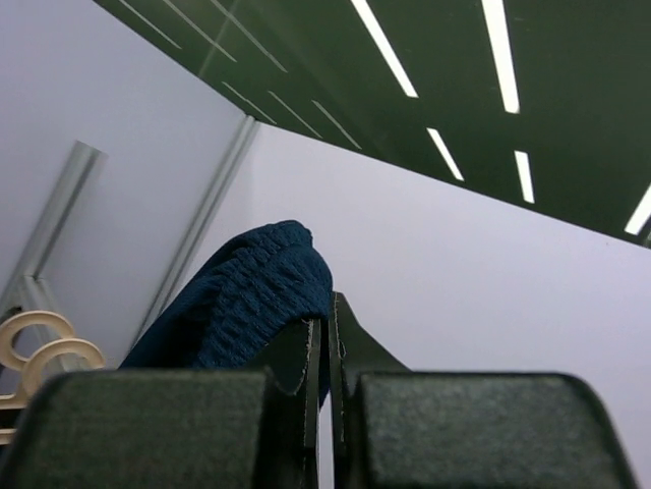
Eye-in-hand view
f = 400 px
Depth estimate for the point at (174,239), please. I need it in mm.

Roughly 850 millimetres from the viewpoint.

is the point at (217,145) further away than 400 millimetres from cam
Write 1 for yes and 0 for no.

1

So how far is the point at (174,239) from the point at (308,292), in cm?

About 79.6 centimetres, straight-line.

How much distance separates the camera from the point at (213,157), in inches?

Roughly 33.3 inches.

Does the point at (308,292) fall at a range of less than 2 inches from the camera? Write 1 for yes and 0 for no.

0

